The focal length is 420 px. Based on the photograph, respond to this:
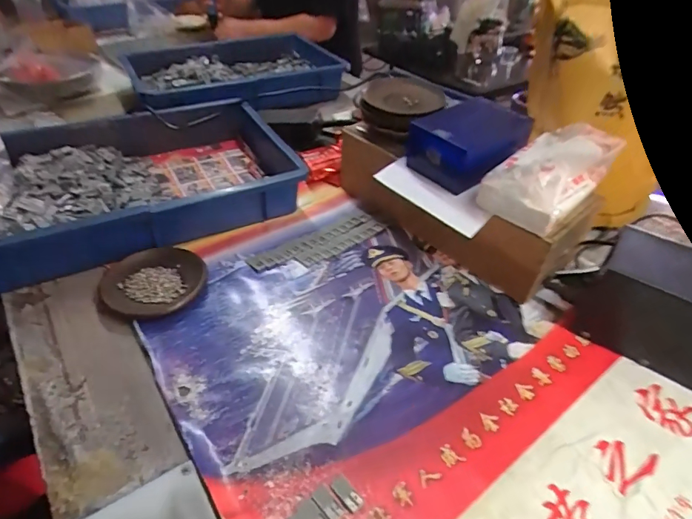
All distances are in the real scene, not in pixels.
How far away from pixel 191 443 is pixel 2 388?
35.4cm

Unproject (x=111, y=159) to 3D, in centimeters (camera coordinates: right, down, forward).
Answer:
(-38.0, -16.2, 67.9)

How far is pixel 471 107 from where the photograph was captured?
0.549 metres

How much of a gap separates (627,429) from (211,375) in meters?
0.402

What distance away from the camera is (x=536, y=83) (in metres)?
0.549

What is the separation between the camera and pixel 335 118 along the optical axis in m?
0.788

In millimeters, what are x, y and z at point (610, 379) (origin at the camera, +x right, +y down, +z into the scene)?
(272, 124, 431)

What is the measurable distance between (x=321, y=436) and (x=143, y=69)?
95.8cm

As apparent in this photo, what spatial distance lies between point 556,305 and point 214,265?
430mm

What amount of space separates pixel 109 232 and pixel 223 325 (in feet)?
0.577

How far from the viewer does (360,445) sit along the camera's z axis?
373 mm

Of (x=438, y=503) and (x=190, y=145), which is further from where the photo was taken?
(x=190, y=145)

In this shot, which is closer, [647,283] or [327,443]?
[327,443]

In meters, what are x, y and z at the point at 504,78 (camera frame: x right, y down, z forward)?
(0.626, -0.714, 1.656)

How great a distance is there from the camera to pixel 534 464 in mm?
368

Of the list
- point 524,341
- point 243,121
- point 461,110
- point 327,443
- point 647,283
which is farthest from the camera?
point 243,121

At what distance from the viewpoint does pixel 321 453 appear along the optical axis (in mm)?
364

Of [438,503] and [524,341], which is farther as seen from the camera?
[524,341]

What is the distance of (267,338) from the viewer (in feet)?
1.502

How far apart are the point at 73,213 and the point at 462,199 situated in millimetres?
503

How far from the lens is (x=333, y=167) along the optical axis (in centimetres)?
70.4

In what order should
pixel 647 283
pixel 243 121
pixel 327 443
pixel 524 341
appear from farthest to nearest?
pixel 243 121 → pixel 524 341 → pixel 647 283 → pixel 327 443

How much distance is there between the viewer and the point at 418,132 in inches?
20.09
